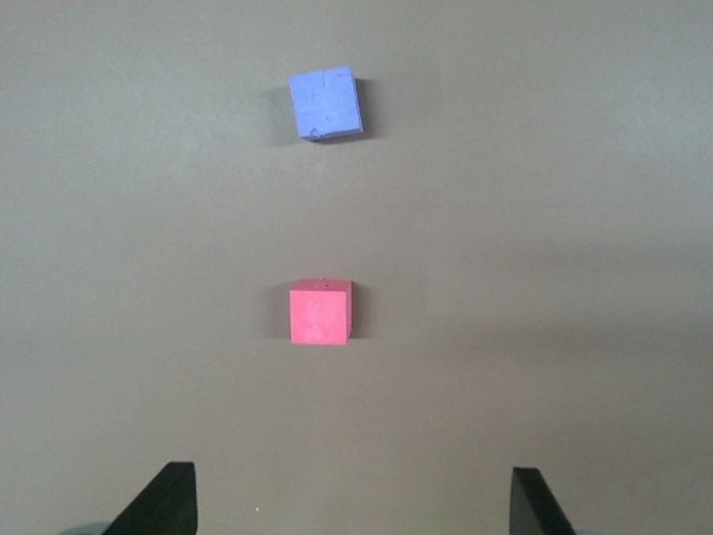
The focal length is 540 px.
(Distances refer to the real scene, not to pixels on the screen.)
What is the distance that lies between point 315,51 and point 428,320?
32.0 cm

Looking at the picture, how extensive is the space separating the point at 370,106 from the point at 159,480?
0.509 meters

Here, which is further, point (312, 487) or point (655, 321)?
point (312, 487)

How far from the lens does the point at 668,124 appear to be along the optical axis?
566 millimetres

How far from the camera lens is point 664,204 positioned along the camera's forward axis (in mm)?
579

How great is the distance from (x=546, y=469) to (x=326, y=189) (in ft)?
1.425

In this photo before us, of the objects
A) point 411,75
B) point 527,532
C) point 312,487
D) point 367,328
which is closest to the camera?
point 527,532

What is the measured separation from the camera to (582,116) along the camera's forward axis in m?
0.571

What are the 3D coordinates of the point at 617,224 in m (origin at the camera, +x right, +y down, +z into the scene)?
(0.293, -0.049, 0.587)

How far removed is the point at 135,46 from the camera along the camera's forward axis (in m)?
0.596

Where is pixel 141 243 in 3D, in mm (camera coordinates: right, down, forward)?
(-247, -27, 632)

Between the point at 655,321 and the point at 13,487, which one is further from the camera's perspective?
the point at 13,487

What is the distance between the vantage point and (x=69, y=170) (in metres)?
0.624

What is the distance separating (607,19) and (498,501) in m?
0.570

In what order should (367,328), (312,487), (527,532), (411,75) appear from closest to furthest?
(527,532)
(411,75)
(367,328)
(312,487)

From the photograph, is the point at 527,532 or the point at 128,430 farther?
the point at 128,430

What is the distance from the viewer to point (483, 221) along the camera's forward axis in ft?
1.961

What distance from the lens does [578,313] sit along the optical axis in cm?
60.6

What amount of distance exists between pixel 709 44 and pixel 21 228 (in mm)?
787

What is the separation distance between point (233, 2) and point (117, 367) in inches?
17.29

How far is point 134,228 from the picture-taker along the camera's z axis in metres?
0.630

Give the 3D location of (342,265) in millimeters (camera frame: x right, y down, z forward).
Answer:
(-15, -2, 618)

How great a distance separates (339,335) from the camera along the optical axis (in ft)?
1.878
